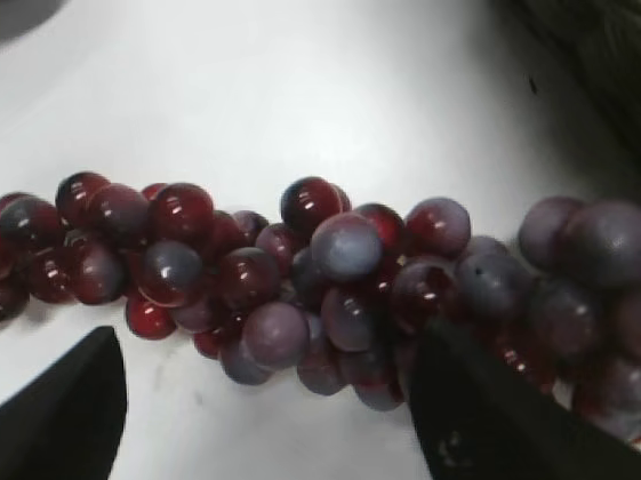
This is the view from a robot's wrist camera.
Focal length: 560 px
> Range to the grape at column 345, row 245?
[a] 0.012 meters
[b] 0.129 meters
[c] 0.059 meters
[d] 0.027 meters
[b]
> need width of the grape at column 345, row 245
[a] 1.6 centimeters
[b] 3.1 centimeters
[a]
